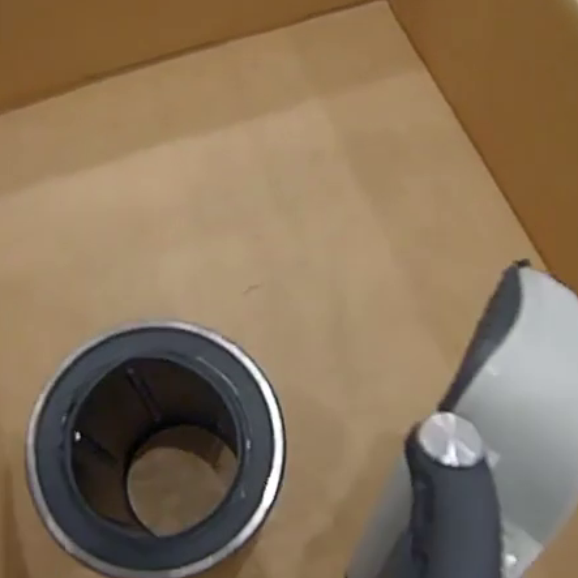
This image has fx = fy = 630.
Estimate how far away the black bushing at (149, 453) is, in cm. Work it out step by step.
True span ≈ 4.9 cm
Endpoints: (26, 453), (285, 453)
Span in pixels = 285 − 26 = 259 px
Depth = focal length × true span ÷ span in pixels = 630 × 4.9 ÷ 259 = 11.9 cm
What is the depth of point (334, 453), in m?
0.178
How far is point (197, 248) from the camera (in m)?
0.209
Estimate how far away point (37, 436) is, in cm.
12.1
